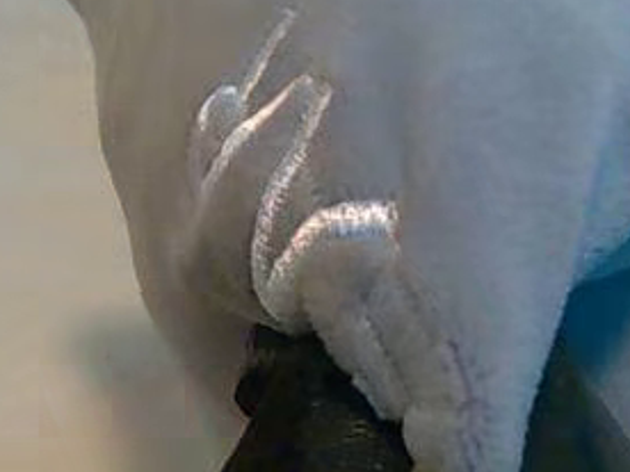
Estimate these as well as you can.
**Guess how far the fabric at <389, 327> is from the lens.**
0.068m.

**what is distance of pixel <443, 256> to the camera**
0.068m.

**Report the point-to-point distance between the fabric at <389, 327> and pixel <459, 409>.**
0.008m.

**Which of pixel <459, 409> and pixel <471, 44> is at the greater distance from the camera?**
Pixel <471, 44>.

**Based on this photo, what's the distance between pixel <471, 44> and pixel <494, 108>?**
0.009m.

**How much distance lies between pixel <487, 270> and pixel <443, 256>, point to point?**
0.003m.

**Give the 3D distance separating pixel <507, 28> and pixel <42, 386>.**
0.406m.

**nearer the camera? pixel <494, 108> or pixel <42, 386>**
Pixel <494, 108>.

